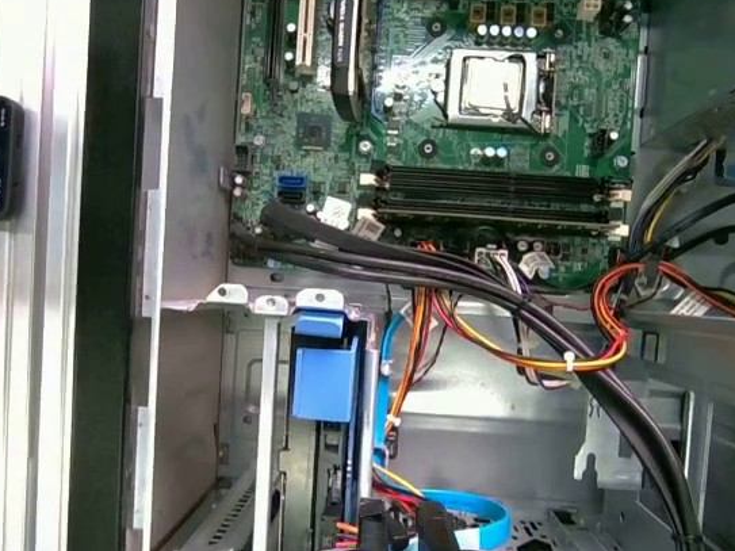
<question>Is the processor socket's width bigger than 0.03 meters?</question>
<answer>yep</answer>
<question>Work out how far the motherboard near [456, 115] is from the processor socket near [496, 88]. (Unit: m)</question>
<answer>The distance is about 0.028 meters.</answer>
